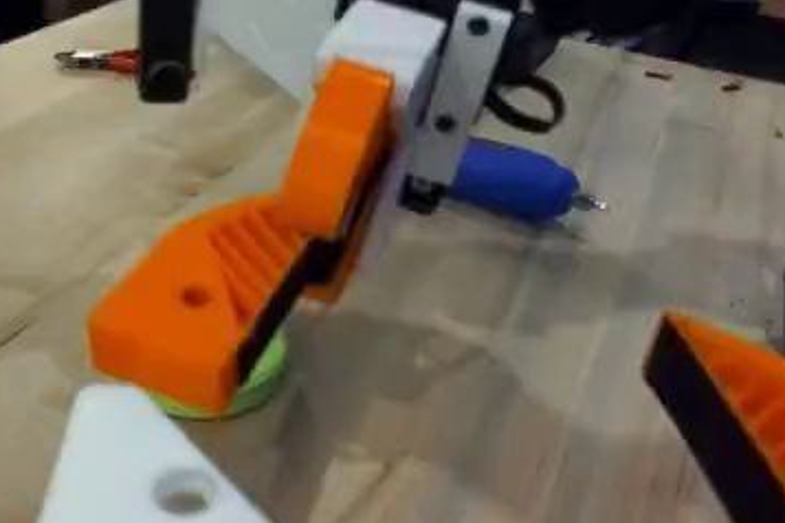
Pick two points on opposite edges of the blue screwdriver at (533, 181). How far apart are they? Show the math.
Real span ≈ 4.8 cm
Endpoints: (520, 221), (542, 155)
Span in the image = √((542 − 520)² + (221 − 155)²) = 70 px
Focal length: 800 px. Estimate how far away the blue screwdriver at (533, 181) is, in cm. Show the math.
Depth = focal length × real span ÷ span in the image = 800 × 4.8 ÷ 70 = 54.9 cm
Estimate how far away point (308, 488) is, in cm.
36.3
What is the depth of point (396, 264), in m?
0.517
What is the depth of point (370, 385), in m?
0.422
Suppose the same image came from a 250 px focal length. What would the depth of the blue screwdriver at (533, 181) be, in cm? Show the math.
Depth = focal length × real span ÷ span in the image = 250 × 4.8 ÷ 70 = 17.1 cm
